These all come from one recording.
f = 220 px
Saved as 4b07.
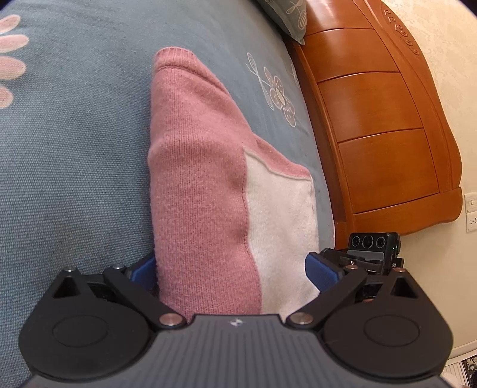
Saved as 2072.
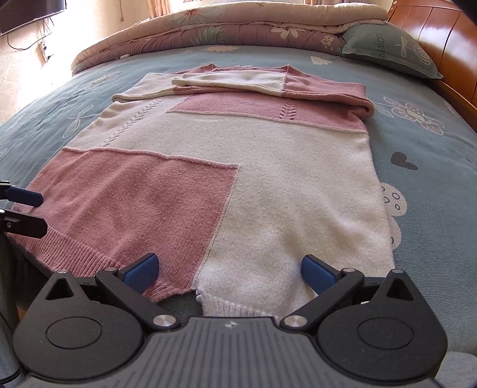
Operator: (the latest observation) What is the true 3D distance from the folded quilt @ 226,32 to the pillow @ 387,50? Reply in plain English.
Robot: Somewhere around 68.8 centimeters.
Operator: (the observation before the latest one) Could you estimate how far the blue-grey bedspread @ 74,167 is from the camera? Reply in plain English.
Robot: Somewhere near 9.9 centimeters.
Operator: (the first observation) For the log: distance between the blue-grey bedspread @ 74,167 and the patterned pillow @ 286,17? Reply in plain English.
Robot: Estimated: 90.7 centimeters.
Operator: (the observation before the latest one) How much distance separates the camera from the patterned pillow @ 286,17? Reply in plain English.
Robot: It's about 62.1 centimeters away.
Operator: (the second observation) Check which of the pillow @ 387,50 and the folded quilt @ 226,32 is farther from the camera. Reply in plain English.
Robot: The folded quilt is more distant.
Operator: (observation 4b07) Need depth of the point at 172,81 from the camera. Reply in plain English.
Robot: Roughly 11.7 centimeters.
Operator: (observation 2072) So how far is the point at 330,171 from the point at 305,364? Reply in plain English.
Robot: Straight line: 19.8 centimeters.
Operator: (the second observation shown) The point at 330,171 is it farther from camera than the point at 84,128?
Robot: No.
